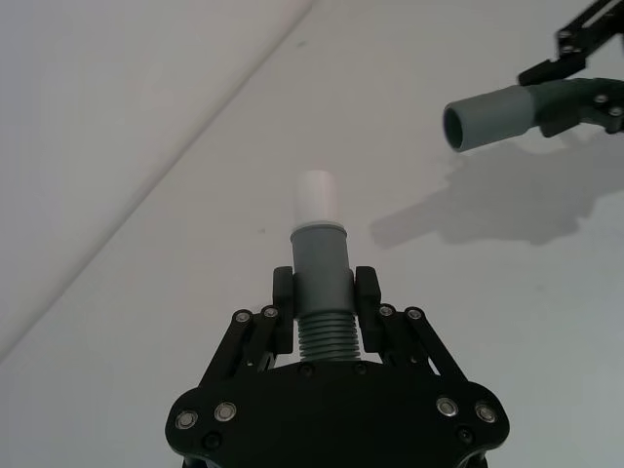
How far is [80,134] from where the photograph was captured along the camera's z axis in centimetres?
36.9

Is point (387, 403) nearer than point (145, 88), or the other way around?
point (387, 403)

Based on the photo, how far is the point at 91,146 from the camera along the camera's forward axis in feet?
1.254

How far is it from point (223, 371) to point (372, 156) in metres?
0.278

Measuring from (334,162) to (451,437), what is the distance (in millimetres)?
305

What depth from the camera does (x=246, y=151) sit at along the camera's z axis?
0.426 metres

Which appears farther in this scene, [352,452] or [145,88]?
[145,88]

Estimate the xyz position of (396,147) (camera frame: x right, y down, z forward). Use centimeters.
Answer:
(7.9, -8.2, 35.8)

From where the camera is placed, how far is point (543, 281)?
259 mm

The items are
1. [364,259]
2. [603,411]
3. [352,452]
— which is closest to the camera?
[352,452]

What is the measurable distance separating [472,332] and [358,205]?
5.56 inches

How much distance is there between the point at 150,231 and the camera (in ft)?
1.374

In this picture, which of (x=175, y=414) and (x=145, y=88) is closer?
(x=175, y=414)

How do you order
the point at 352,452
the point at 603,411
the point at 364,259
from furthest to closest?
the point at 364,259
the point at 603,411
the point at 352,452

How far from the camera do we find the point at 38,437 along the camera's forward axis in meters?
0.337

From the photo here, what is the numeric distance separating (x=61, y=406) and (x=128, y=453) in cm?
9.4

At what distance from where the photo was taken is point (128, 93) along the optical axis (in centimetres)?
39.4

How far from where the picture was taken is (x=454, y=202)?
0.311 meters

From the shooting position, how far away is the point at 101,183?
40.6cm

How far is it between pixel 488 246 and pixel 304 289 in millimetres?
184

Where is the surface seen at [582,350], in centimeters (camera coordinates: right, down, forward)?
(16.6, 7.0, 23.2)

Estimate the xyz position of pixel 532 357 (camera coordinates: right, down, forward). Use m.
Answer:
(0.142, 0.078, 0.243)

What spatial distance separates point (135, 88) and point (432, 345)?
15.62 inches
